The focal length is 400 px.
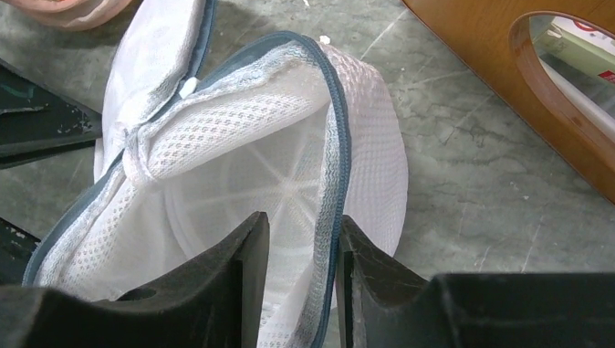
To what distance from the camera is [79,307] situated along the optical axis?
36mm

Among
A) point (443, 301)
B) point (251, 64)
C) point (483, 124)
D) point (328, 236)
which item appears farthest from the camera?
point (483, 124)

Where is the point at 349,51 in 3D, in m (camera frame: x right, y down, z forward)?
(0.028, -0.080, 0.259)

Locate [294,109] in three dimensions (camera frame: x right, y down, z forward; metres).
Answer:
(-0.005, -0.026, 0.159)

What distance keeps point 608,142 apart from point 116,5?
1.020 ft

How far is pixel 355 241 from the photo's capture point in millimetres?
109

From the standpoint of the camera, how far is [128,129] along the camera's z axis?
0.604 ft

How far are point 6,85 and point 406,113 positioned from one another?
24.8 centimetres

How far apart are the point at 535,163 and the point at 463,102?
0.183 ft

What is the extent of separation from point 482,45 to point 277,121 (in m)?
0.115

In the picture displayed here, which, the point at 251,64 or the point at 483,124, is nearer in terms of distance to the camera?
the point at 251,64

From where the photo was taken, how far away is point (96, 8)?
0.278 meters

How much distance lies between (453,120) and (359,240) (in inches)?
6.36

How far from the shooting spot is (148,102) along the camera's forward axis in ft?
0.607

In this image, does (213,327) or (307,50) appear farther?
(307,50)

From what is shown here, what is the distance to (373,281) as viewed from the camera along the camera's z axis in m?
0.081

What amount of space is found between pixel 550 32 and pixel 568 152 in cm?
6.9

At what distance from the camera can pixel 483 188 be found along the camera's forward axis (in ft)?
0.784

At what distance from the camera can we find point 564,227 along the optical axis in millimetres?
227

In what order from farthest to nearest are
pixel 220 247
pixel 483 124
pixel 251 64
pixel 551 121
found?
1. pixel 483 124
2. pixel 551 121
3. pixel 251 64
4. pixel 220 247

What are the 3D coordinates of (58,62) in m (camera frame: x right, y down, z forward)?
(-0.200, -0.090, 0.321)

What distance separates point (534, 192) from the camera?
232mm

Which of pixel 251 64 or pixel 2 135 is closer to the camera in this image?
pixel 251 64
